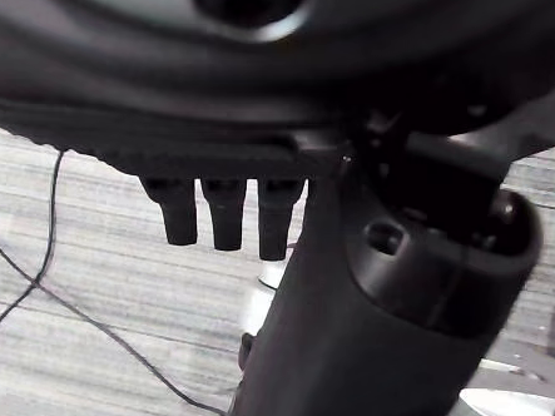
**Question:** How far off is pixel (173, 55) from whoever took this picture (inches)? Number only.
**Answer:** 2.0

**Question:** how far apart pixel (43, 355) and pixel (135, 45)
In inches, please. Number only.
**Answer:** 27.2

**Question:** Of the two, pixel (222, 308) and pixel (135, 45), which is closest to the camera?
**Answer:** pixel (135, 45)

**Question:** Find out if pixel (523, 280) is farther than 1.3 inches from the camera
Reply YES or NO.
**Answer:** YES.

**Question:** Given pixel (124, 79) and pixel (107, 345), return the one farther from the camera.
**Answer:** pixel (107, 345)

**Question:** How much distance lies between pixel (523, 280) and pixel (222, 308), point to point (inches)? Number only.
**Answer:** 21.8

